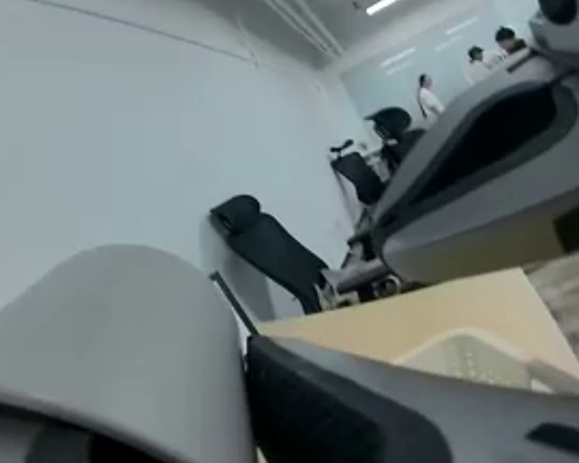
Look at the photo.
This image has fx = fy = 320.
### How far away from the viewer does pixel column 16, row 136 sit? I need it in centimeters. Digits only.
68.4

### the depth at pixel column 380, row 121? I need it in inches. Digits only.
65.6

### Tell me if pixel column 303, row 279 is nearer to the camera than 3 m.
Yes.

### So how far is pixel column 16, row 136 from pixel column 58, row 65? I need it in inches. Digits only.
14.4

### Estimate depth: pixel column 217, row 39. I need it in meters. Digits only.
2.059

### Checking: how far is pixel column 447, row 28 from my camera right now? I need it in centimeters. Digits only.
452.4

